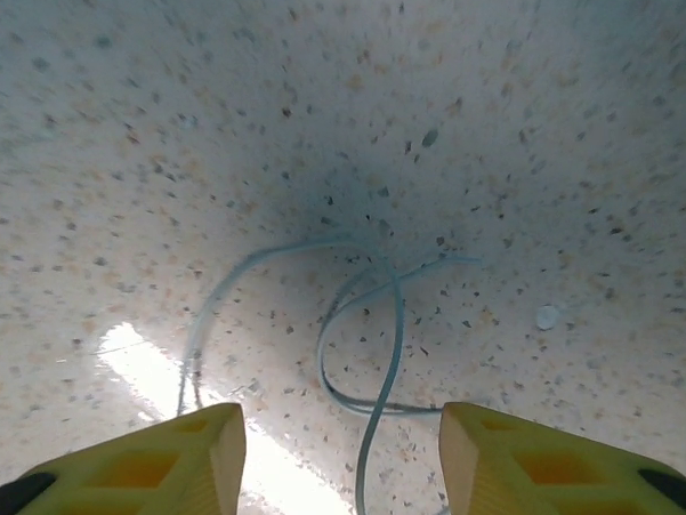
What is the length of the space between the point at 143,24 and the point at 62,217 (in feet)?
0.194

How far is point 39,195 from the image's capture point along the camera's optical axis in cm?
12.6

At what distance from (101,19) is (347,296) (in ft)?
0.339

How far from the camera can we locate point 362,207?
12.9cm

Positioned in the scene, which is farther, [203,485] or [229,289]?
[229,289]

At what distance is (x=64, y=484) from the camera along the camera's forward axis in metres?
0.061

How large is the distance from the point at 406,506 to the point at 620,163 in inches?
4.80

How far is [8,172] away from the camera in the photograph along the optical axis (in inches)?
4.94

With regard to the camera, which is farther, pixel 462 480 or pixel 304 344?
pixel 304 344

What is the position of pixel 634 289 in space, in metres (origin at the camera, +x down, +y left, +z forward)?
(0.010, -0.087, 0.134)

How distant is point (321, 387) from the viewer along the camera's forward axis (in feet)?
0.443

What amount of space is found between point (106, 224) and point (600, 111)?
14.5 centimetres

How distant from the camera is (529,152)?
12.8 centimetres

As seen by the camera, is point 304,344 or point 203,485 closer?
point 203,485

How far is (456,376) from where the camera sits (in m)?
0.136

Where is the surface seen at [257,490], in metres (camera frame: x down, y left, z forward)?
(0.073, 0.027, 0.138)

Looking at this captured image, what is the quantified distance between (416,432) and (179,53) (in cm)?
13.1

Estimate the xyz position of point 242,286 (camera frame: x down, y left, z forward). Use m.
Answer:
(0.008, 0.030, 0.131)

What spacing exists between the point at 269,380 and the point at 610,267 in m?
0.107

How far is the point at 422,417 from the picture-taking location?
0.449ft

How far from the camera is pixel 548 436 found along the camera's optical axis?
7.4 cm
